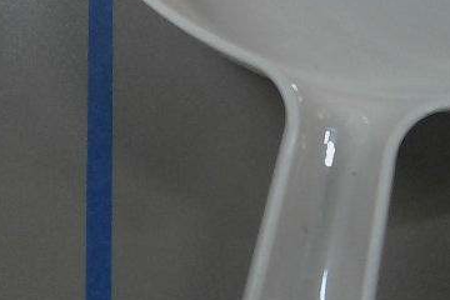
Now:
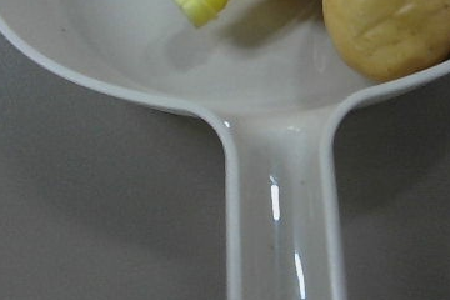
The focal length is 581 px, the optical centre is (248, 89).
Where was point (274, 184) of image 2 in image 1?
moved
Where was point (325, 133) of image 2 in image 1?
moved
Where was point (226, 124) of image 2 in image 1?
moved
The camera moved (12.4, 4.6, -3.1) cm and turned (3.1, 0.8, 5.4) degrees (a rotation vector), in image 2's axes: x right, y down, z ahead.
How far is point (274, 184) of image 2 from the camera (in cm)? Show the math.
Same point in image 1: it moved, so can't triangulate
Estimated depth ≈ 16.4 cm
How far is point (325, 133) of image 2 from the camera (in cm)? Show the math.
Same point in image 1: it moved, so can't triangulate
Estimated depth ≈ 16.7 cm
